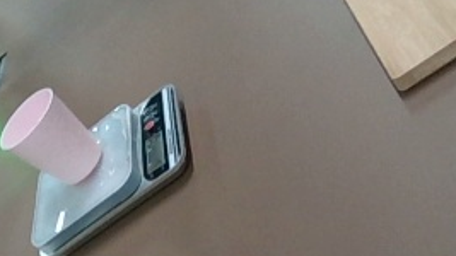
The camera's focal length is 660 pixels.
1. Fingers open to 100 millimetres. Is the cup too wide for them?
Nope.
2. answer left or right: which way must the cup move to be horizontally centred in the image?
right
